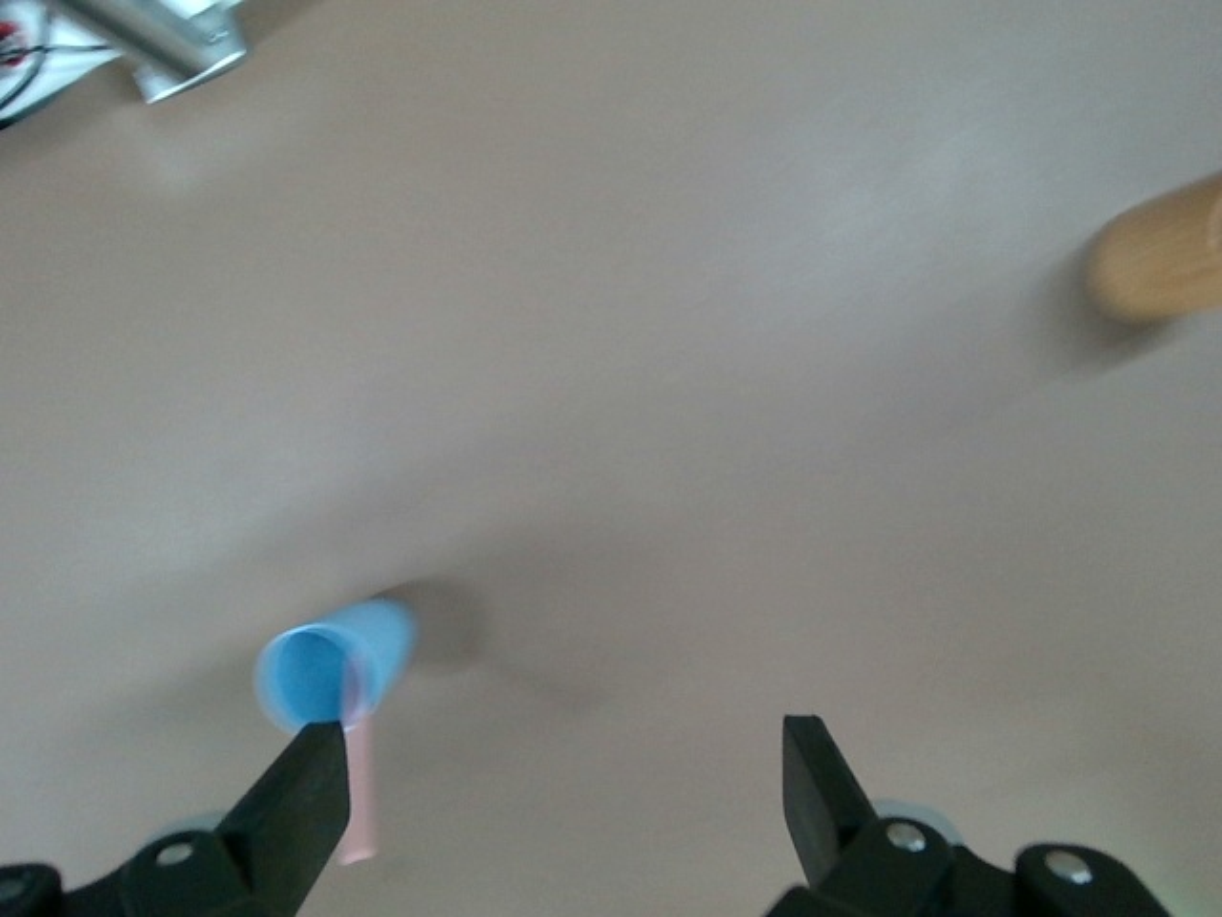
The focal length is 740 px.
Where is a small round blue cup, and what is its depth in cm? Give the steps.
Position in the image: (329, 669)
Endpoints: (261, 700), (415, 638)
Span in pixels = sqrt((415 - 261)^2 + (700 - 638)^2) = 166 px
Real span ≈ 11.8 cm
Depth = focal length * real span / span in pixels = 740 * 11.8 / 166 = 52.6 cm
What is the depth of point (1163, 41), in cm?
49.5
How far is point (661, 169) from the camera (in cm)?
53.7
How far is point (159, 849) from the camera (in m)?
0.103
